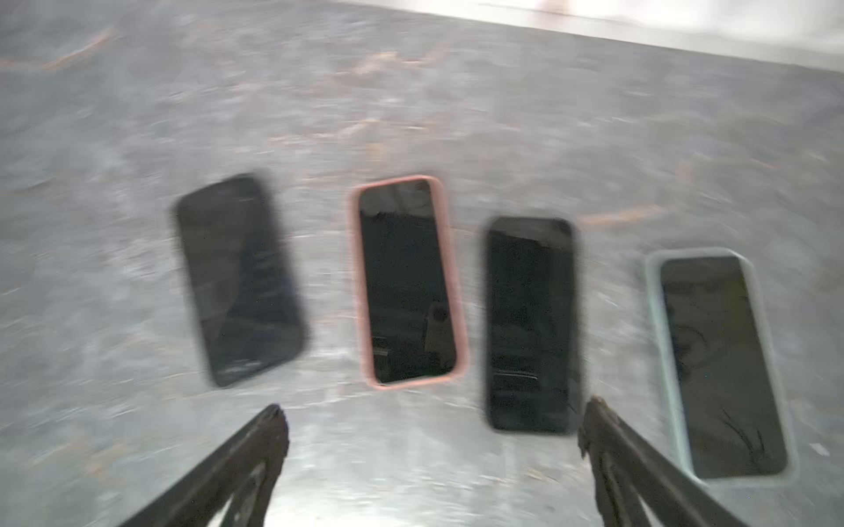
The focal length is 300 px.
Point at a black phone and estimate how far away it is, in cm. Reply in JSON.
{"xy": [734, 423], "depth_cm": 20.8}
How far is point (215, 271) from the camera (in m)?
0.24
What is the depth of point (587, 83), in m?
0.28
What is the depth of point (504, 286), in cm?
23.0
